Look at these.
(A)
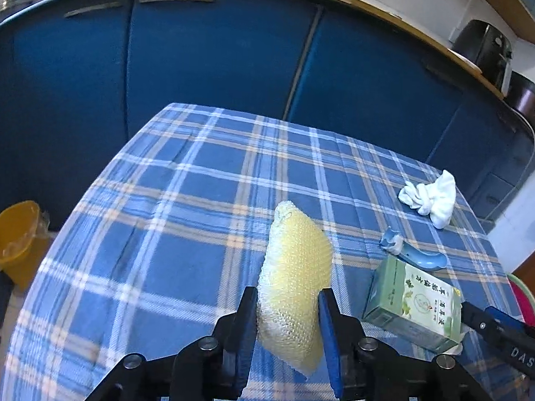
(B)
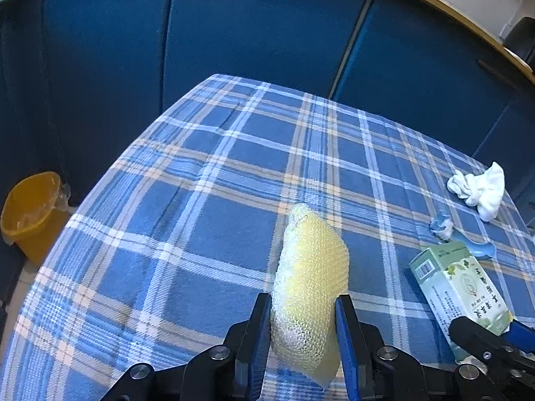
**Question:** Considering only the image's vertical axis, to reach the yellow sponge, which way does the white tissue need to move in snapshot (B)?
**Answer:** down

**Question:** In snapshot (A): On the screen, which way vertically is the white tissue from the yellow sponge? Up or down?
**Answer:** up

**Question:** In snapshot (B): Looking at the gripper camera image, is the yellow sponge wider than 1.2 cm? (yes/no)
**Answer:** Yes

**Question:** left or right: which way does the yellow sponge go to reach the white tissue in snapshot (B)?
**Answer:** right

